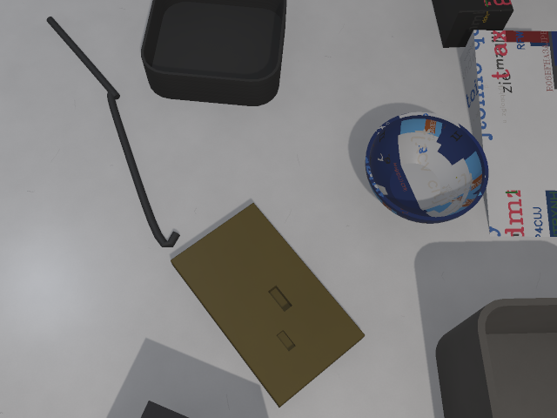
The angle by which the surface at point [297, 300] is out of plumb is 90 degrees.
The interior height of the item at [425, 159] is 3cm.
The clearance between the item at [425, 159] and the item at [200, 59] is 9cm.
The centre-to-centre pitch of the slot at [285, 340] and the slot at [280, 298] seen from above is 3cm.
